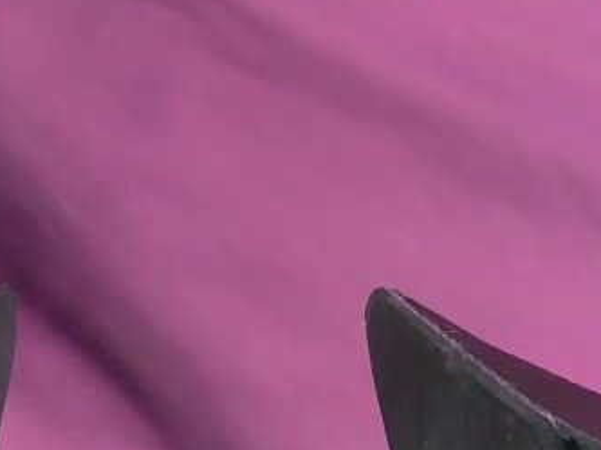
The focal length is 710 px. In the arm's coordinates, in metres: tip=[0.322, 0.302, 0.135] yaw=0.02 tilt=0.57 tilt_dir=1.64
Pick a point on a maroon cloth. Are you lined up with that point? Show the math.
Maroon cloth: pixel (195, 60)
Spot straight below the gripper: (203, 172)
Gap right in the image ~ -0.002 m
Gap up in the image ~ 0.041 m
Image right, in the arm's axes = (cos(yaw), sin(yaw)) = (cos(0.02), sin(0.02)) = (1.000, 0.020)
Image up, in the arm's axes = (-sin(yaw), cos(yaw)) = (-0.020, 1.000)
Move = gap right * image right + gap up * image up = -0.002 * (1.000, 0.020) + 0.041 * (-0.020, 1.000) = (-0.003, 0.041) m
Goal = tip + move = (0.322, 0.302) + (-0.003, 0.041) = (0.319, 0.343) m
Length of the move = sqrt((-0.003)**2 + 0.041**2) = 0.041 m
Lined up (within 0.02 m)? 0.041 >= 0.02, so no
